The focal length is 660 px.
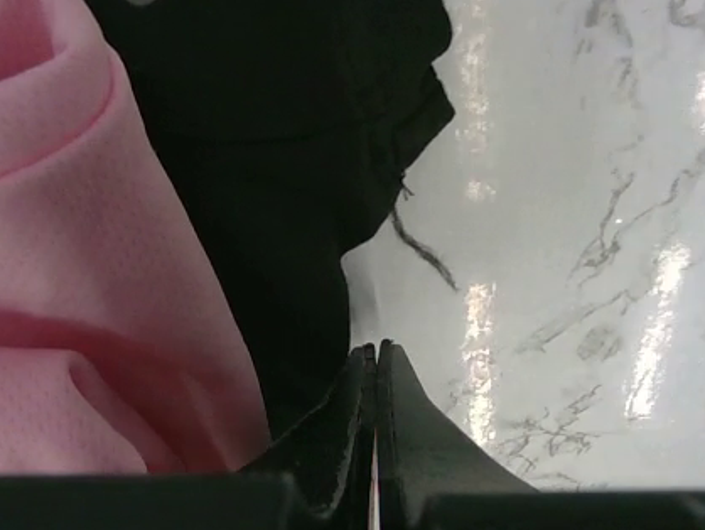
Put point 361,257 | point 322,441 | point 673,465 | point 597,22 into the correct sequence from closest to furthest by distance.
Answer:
point 322,441
point 597,22
point 361,257
point 673,465

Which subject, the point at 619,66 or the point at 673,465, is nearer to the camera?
the point at 619,66

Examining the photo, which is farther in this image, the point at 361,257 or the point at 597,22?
the point at 361,257

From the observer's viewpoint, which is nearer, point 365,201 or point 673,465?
point 365,201

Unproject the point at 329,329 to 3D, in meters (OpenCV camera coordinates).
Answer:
(-0.005, 0.013, 0.137)

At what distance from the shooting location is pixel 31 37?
8.9 centimetres

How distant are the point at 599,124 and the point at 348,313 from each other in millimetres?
64

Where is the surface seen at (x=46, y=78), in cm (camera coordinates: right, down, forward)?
(-3.8, -2.3, 8.4)

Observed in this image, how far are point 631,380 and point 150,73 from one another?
14.6cm

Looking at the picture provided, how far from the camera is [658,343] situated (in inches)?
6.80

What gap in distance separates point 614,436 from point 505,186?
4.00 inches

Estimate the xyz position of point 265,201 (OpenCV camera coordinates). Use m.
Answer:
(-0.015, -0.011, 0.120)

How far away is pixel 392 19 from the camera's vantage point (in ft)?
0.357

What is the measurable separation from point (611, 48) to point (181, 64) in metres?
0.078

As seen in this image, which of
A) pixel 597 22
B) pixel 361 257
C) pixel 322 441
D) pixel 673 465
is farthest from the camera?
pixel 673 465

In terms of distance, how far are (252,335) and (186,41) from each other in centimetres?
5.8

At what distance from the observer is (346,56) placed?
10.9 centimetres

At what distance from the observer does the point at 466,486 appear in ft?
0.239

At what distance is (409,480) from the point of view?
7.5 centimetres

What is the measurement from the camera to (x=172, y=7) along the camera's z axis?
10.5 cm

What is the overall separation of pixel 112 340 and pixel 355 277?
57 mm

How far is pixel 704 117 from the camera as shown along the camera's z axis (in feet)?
0.436

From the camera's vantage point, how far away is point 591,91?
0.415 feet
